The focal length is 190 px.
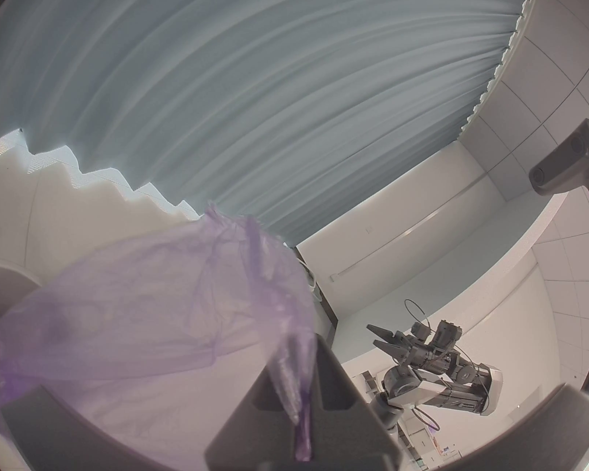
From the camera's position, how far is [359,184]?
175.7 cm

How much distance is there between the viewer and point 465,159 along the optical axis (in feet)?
6.291

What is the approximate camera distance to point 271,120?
0.730 metres

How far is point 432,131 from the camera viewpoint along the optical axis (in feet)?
4.707

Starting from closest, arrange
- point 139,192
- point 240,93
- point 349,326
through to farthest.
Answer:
point 240,93 < point 139,192 < point 349,326

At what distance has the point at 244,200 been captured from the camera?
3.862 ft

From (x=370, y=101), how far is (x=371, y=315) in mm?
1745

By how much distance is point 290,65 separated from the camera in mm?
521

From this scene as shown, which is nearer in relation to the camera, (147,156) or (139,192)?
(147,156)

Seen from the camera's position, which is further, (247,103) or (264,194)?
(264,194)

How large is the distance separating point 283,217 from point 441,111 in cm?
169.5

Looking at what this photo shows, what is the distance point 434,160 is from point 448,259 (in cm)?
129.3

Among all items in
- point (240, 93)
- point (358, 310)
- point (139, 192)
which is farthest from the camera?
point (358, 310)

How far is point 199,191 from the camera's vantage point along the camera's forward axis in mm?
897

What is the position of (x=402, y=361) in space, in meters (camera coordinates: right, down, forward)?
(0.218, 0.254, 0.302)

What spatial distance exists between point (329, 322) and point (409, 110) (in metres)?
2.139

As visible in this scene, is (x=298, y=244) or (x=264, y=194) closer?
(x=264, y=194)

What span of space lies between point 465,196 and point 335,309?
227.2 cm

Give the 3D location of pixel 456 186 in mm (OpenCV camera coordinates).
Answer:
(2103, -655, 1948)

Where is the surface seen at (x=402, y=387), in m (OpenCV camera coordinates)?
(0.227, 0.324, 0.296)

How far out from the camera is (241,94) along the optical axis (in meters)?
0.561

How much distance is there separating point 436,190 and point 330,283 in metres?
1.816

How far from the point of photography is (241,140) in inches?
29.62
